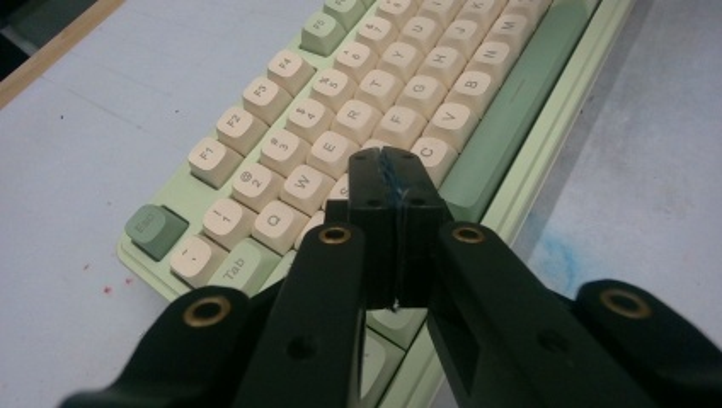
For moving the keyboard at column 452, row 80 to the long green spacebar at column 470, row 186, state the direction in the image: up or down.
down

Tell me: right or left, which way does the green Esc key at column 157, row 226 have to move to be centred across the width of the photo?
right

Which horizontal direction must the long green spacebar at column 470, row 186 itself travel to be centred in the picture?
left

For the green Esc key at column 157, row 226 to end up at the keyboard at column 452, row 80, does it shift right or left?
right

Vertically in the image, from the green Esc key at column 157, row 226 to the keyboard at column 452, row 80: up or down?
up

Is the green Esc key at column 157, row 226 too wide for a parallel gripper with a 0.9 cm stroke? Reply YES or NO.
YES

